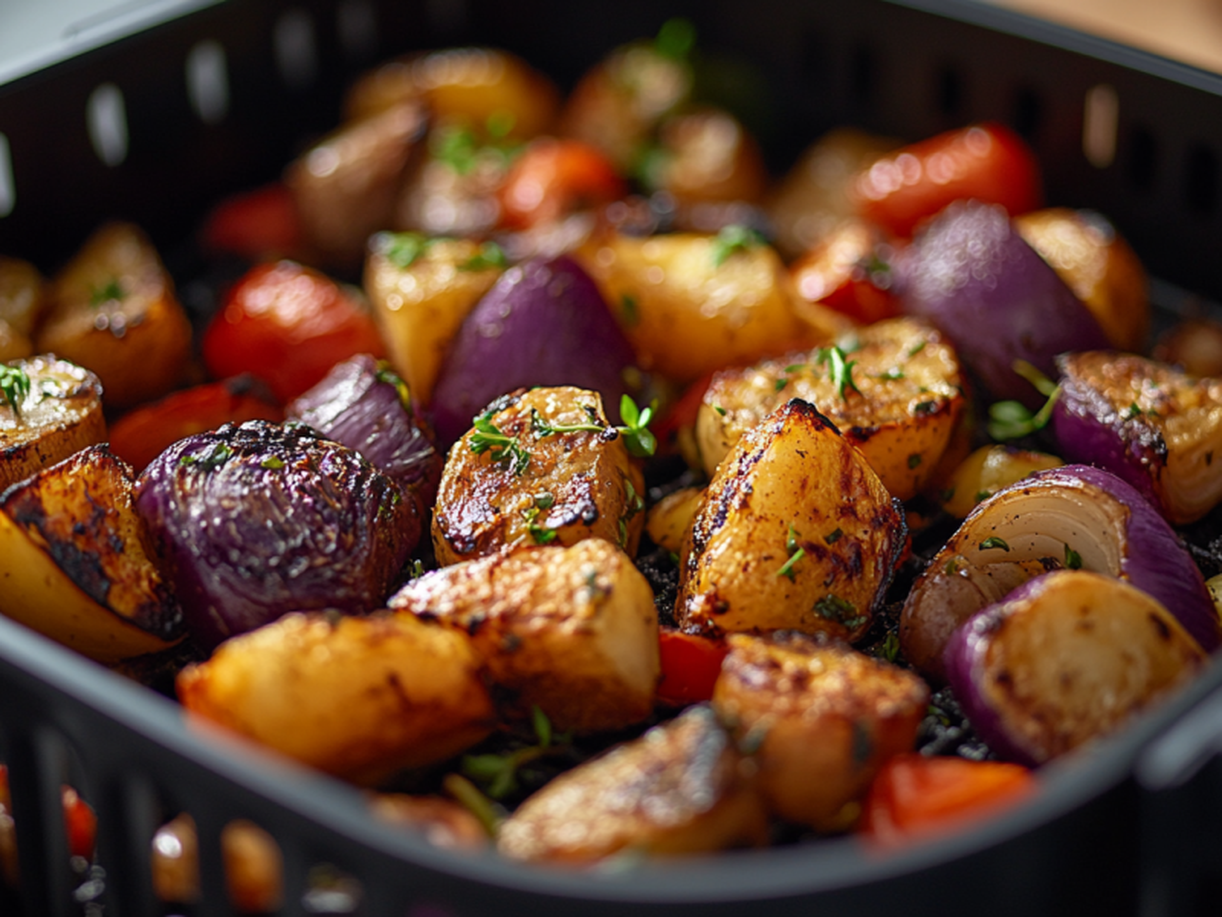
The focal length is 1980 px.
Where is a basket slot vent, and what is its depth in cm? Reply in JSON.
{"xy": [208, 81], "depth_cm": 46.7}
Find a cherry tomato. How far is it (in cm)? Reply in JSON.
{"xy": [949, 178], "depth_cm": 42.5}
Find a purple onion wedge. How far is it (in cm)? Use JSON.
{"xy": [274, 528], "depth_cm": 30.6}
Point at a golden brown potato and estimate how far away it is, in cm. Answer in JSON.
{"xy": [345, 693], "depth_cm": 28.1}
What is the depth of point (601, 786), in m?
0.274
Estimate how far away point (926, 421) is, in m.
0.339
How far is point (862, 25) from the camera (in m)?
0.457
